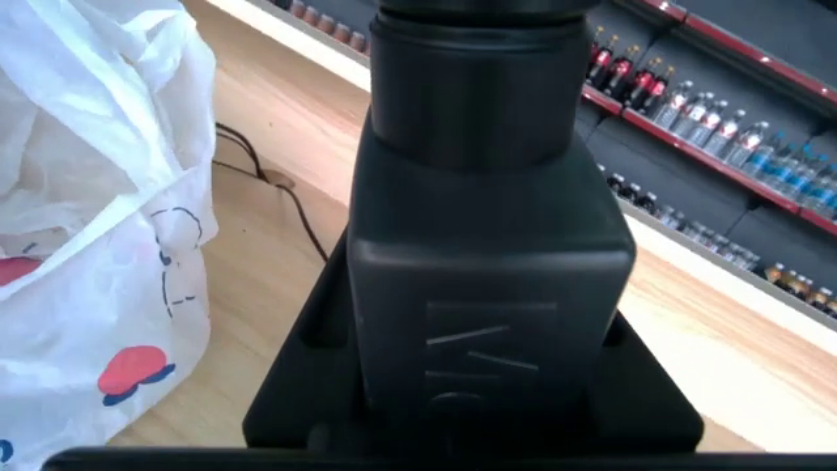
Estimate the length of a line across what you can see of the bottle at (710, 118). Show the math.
Physical span: about 18.5 cm
Edges: (693, 144), (723, 101)
Apparent span = sqrt((723 - 693)^2 + (144 - 101)^2) = 52 px
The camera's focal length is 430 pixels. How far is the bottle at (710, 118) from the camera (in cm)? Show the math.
Depth = focal length * physical span / apparent span = 430 * 18.5 / 52 = 153.0 cm
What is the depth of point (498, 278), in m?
0.055
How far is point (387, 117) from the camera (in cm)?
6.5
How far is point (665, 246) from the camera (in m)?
0.456
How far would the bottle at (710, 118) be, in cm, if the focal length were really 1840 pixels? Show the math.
Depth = focal length * physical span / apparent span = 1840 * 18.5 / 52 = 654.6 cm
